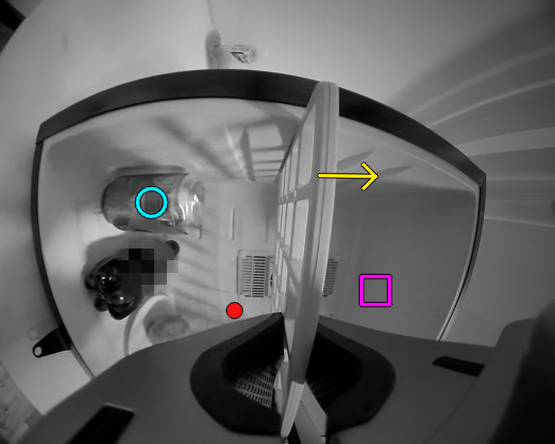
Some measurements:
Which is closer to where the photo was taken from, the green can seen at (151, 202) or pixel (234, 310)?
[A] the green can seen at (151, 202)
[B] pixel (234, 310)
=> A
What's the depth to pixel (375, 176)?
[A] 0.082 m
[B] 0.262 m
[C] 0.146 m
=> C
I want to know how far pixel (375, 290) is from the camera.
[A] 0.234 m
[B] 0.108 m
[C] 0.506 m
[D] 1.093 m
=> A
